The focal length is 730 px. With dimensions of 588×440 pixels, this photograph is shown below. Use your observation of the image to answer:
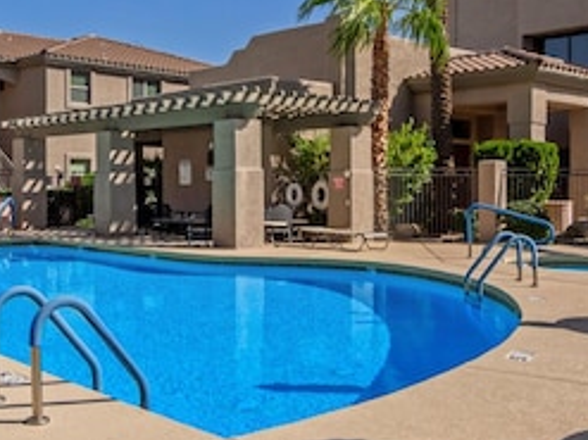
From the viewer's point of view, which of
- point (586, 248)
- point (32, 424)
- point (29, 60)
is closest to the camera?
point (32, 424)

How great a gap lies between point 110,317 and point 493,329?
18.5 ft

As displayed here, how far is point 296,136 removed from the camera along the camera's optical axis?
2238 cm

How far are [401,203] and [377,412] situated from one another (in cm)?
1655

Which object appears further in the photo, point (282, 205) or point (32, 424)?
point (282, 205)

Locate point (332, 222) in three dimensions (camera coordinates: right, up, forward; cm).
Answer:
(98, -3, 1960)

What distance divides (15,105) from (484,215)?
781 inches

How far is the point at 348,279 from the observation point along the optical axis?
14.6m

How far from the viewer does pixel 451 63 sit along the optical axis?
2312cm

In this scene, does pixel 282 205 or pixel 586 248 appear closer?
pixel 586 248

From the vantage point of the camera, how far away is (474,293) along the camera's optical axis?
38.4 ft

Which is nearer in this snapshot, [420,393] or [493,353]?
[420,393]

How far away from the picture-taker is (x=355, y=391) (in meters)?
7.87

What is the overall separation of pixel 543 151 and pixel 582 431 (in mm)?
17132

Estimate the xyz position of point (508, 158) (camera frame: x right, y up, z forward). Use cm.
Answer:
(591, 176, 2064)

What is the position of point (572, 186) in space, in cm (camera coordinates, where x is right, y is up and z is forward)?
(812, 102, 2193)

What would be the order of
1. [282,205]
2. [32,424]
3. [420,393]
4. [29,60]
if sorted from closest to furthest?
[32,424] < [420,393] < [282,205] < [29,60]

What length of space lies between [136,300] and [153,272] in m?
3.40

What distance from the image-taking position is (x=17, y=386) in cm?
531

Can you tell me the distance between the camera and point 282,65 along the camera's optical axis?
82.2ft

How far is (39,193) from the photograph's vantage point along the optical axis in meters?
23.8

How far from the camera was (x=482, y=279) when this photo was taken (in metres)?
11.5

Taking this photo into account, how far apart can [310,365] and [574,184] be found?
615 inches
